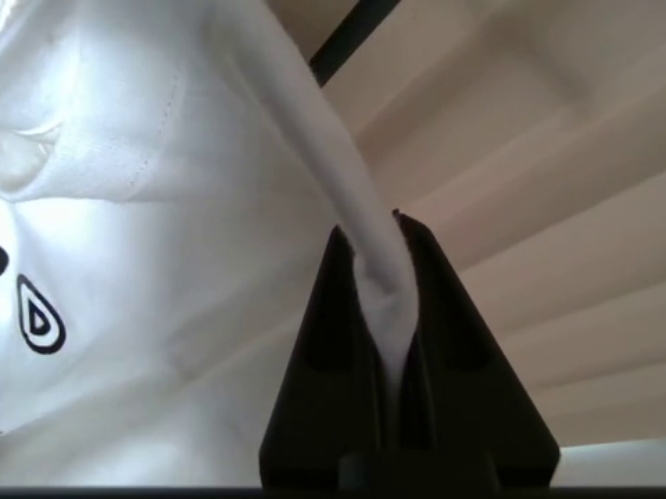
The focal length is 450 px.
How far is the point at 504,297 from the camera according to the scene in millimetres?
739

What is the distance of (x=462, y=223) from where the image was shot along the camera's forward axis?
0.675 m

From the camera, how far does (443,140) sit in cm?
59.4

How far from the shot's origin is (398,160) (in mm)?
642

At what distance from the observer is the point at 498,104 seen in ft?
1.735

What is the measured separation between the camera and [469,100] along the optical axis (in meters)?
0.541

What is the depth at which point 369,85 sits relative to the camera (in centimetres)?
57.6
